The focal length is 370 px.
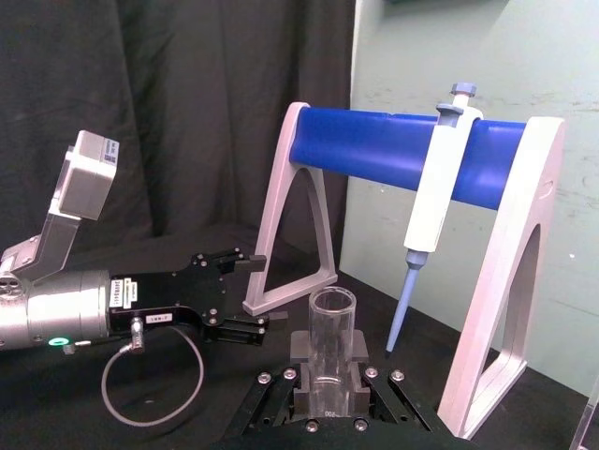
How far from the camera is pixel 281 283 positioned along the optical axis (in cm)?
61.1

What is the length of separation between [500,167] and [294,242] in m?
0.72

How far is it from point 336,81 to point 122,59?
1.525 ft

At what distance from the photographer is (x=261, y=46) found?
2.493ft

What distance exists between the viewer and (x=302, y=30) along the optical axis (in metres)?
0.79

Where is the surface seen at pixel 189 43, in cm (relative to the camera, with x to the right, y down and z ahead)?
(-20.6, -34.3, 69.0)

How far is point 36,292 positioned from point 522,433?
1.456ft

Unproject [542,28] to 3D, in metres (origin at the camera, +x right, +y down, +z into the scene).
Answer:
(0.397, -0.321, 0.596)

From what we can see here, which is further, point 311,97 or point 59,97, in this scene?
point 311,97

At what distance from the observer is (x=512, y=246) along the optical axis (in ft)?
0.90

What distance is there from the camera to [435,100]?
760mm

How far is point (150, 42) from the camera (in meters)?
0.65

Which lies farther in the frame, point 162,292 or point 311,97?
point 311,97

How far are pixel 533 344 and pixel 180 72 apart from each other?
879mm

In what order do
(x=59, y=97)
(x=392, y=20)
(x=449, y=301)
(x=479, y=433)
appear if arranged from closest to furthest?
(x=479, y=433), (x=59, y=97), (x=392, y=20), (x=449, y=301)

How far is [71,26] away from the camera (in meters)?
0.57

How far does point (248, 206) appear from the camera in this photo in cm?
88.2

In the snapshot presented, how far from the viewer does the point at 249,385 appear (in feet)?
1.30

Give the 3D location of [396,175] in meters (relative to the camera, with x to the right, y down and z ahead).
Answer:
(0.096, -0.049, 0.362)

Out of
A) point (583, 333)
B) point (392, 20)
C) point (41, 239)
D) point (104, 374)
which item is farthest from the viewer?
point (392, 20)

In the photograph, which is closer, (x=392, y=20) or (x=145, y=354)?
(x=145, y=354)

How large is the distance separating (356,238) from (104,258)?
63.6cm

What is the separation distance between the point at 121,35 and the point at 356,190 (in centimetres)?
63.4
